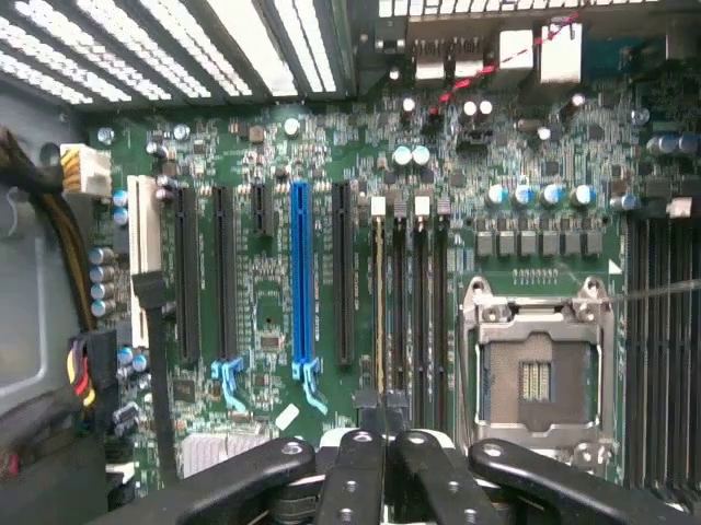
- what is distance of the spot at (137, 288) to the camera
a. 20.6 centimetres
b. 43.6 centimetres
- a. 20.6 centimetres
- Tell me the distance from the viewpoint to the empty processor socket at pixel (538, 373).
a. 44.7 centimetres
b. 10.2 centimetres
c. 93.6 centimetres
d. 21.4 centimetres
- d. 21.4 centimetres
- need distance the empty processor socket at pixel (538, 373) to the spot at (653, 171)
a. 11.4 centimetres
b. 22.5 centimetres
c. 44.3 centimetres
- a. 11.4 centimetres
- Looking at this photo, what's the depth of the motherboard at pixel (274, 164)?
a. 31.6 centimetres
b. 22.3 centimetres
- b. 22.3 centimetres
- Between the motherboard at pixel (274, 164) and the thin ram at pixel (380, 306), how far is it?
a. 9.1 centimetres
b. 4.3 centimetres
- a. 9.1 centimetres
